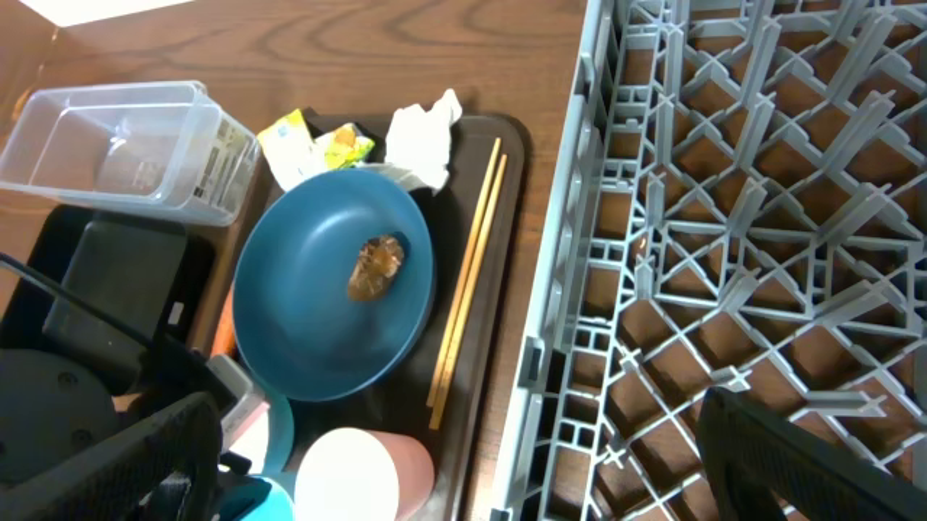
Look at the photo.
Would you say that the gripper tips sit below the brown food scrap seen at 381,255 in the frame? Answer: Yes.
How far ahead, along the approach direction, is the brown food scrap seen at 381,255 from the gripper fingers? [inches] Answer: Approx. 12.0 in.
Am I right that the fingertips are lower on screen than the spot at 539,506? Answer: No.
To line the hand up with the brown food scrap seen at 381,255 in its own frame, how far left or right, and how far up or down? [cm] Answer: 7.0 cm left / 9.8 cm down.
